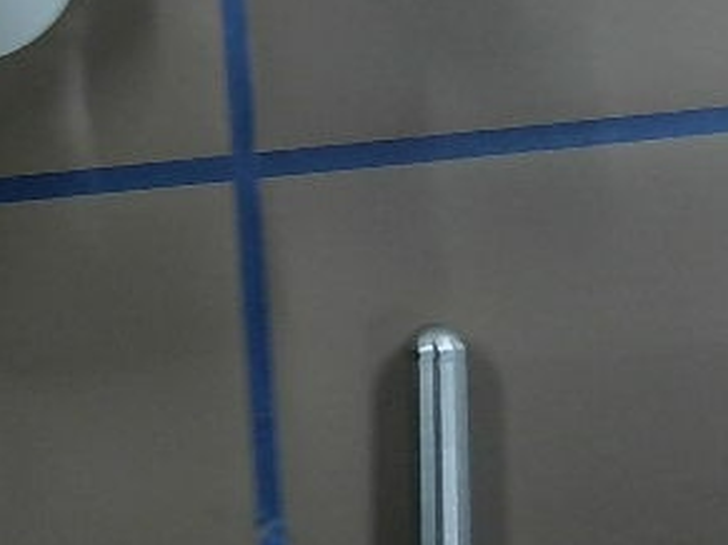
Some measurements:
(1) camera to pixel (301, 196) distance pls
(Unit: m) Digits only.
Solution: 0.434
(2) camera to pixel (278, 368) distance pls
(Unit: m) Digits only.
Solution: 0.434
(3) camera to pixel (464, 496) distance pls
(Unit: m) Digits only.
Solution: 0.420
(4) camera to pixel (321, 401) distance pls
(Unit: m) Digits only.
Solution: 0.434
(5) camera to pixel (238, 36) distance pls
(Unit: m) Digits only.
Solution: 0.435
(6) camera to pixel (626, 388) distance pls
(Unit: m) Digits only.
Solution: 0.432
(7) how far is it pixel (464, 496) to pixel (238, 36)
(Unit: m) Digits only.
Solution: 0.188
(8) What's the distance from my viewpoint to pixel (616, 436)? (Unit: m) Digits only.
Solution: 0.432
